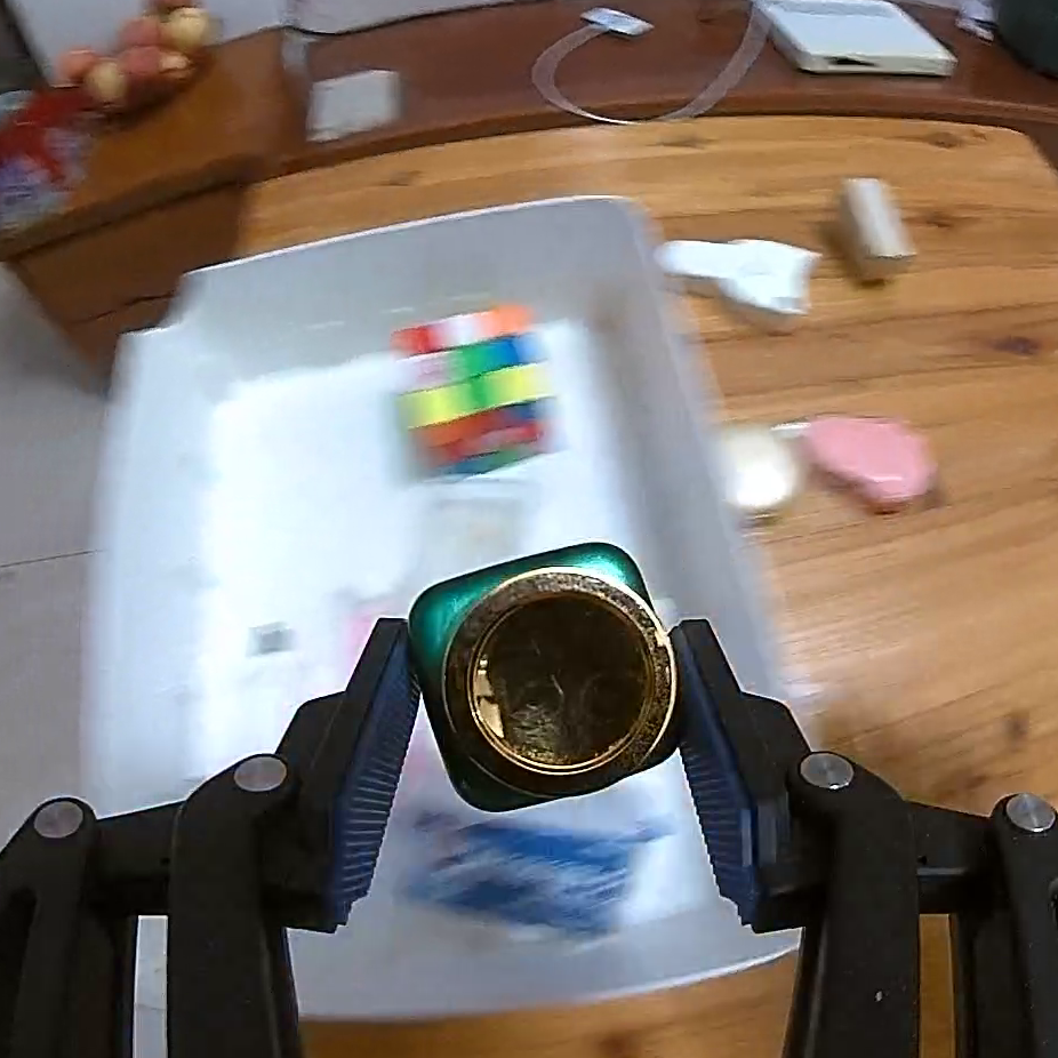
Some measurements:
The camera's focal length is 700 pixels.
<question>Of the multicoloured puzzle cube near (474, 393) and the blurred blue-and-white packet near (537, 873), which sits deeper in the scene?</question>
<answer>the multicoloured puzzle cube</answer>
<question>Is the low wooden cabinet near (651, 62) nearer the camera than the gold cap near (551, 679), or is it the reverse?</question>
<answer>the gold cap</answer>
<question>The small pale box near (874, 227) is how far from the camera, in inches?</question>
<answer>14.2 inches</answer>
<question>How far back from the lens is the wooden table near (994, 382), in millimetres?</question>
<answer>350 millimetres</answer>
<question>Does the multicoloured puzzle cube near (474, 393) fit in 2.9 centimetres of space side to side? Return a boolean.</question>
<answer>false</answer>
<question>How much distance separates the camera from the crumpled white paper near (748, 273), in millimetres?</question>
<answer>368 millimetres</answer>
